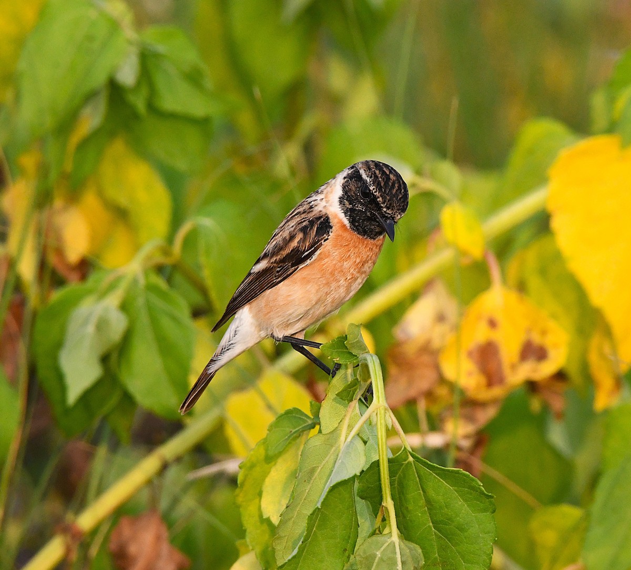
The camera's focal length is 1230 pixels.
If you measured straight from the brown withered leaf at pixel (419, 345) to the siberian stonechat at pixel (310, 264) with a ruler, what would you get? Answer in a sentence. The distance from the brown withered leaf at pixel (419, 345) to the siberian stonechat at pixel (310, 264) is 154 mm.
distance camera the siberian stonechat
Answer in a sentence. The estimated depth of the siberian stonechat from the camera is 409 mm.
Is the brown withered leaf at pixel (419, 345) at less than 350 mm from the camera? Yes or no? no
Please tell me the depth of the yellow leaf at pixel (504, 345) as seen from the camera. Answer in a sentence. The z-distance from the camera to the yellow leaf at pixel (504, 345) is 517 mm.
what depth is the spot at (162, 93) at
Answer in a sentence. The distance between the lens and the spot at (162, 93) is 545 mm.
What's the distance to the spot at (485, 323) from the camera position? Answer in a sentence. The range from the camera to the spot at (485, 323) is 518 mm.
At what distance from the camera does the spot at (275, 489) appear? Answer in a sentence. In camera coordinates, the spot at (275, 489) has a depth of 365 mm.
